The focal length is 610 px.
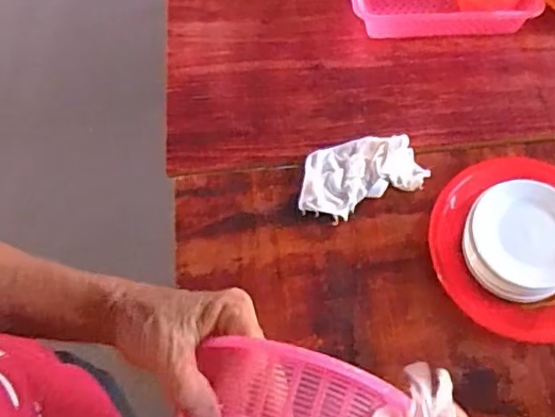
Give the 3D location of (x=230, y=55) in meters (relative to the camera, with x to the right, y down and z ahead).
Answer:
(-0.071, -0.245, 0.987)

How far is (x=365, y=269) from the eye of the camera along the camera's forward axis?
81.0 cm

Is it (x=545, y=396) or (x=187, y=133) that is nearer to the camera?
(x=545, y=396)

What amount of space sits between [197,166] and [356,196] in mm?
233

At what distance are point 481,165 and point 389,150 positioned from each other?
0.430 feet

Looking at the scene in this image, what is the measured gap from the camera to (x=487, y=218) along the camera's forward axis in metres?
0.765

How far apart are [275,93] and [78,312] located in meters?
0.611

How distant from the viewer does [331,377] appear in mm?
332

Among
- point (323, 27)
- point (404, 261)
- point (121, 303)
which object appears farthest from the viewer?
point (323, 27)

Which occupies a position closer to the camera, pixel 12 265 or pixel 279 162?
pixel 12 265

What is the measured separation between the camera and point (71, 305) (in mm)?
403

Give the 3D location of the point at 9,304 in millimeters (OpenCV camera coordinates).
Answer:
(-161, 58, 407)

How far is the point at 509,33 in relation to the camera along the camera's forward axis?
0.959 metres

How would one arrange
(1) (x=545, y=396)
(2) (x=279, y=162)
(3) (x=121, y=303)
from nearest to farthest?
(3) (x=121, y=303) → (1) (x=545, y=396) → (2) (x=279, y=162)

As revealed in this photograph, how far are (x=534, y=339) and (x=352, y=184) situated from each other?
313 millimetres

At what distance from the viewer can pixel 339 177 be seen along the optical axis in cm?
85.9

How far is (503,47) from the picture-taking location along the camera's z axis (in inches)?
37.70

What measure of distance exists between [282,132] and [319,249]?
20.0 centimetres

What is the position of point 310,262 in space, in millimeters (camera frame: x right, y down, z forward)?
(48, 70, 822)

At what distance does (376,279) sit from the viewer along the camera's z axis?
805mm

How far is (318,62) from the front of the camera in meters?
0.969

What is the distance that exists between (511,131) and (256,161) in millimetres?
388

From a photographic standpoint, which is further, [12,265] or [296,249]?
[296,249]
